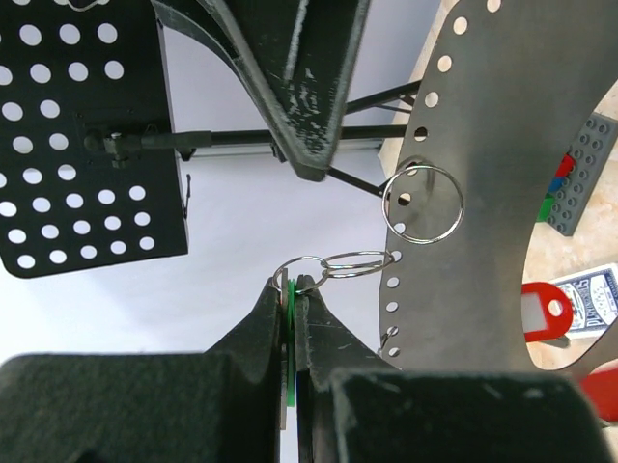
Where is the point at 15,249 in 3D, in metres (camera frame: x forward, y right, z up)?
(0.581, -0.423, -0.026)

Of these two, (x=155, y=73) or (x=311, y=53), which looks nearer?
(x=311, y=53)

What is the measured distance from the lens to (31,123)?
1.699 ft

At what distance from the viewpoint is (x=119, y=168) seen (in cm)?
56.6

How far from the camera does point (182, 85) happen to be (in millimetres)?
786

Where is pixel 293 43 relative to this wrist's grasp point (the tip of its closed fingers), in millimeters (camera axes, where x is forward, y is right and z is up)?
(12, 0, 92)

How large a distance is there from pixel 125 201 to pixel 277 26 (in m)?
0.512

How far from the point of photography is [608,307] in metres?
0.407

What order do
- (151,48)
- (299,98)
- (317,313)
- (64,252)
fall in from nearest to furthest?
(317,313), (299,98), (151,48), (64,252)

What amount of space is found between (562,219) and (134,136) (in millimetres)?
525

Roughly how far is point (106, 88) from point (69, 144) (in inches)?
3.63

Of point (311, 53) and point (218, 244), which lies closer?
point (311, 53)

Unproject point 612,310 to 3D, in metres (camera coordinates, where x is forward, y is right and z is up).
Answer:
(0.404, 0.288, -0.075)

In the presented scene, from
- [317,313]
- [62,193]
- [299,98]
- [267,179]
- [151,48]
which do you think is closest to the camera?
[317,313]

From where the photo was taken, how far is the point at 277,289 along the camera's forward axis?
0.128 meters

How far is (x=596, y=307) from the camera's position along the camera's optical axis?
421 mm

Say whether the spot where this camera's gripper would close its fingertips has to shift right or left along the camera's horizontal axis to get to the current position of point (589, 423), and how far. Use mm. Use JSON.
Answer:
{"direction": "right", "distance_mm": 27}

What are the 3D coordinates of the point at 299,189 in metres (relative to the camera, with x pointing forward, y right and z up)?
(0.973, -0.022, 0.098)

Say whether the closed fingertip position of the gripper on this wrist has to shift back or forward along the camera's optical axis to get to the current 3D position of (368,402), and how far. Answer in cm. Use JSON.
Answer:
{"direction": "back", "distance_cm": 11.7}

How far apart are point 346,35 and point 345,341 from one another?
124 millimetres

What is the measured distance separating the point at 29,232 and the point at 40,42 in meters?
0.260

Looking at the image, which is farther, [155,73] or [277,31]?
[155,73]

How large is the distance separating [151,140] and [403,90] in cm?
33.1

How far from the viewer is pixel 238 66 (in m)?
0.182

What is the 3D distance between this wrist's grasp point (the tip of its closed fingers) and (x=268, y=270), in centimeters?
71.6

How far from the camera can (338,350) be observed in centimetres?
8.4

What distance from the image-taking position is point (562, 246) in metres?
0.482
